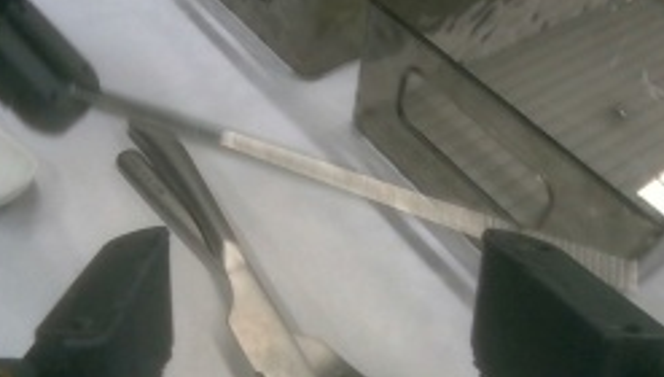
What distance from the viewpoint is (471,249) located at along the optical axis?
0.892 feet

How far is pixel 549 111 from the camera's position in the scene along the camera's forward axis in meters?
0.34

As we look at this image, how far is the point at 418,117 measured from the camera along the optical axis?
279 millimetres

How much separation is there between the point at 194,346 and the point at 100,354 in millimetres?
169

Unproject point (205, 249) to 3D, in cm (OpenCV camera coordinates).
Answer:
(-5.7, 2.7, 25.5)

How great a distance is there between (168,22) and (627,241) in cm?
28.2

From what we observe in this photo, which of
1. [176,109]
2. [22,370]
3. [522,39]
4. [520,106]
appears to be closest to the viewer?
[22,370]

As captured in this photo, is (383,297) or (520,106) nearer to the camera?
(383,297)

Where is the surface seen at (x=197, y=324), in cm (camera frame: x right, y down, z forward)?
(-5.6, 5.6, 23.3)

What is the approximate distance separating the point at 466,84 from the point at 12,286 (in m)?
0.20

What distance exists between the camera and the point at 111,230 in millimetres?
259

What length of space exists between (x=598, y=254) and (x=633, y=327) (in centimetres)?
15.1

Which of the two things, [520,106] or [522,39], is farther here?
[522,39]

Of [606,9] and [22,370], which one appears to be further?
[606,9]

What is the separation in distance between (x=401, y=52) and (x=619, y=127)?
0.15m

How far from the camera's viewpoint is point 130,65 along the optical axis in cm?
33.3

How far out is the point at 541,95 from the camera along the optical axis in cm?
34.4

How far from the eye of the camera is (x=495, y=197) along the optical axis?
257mm

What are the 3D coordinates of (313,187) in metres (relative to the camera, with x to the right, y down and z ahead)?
(-0.010, 0.000, 0.287)

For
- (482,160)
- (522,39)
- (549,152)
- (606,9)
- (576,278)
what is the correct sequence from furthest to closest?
(606,9) > (522,39) > (482,160) > (549,152) > (576,278)

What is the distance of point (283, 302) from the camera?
0.800 ft

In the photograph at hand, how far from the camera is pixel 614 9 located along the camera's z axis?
0.41 meters

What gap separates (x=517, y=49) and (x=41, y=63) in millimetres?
277
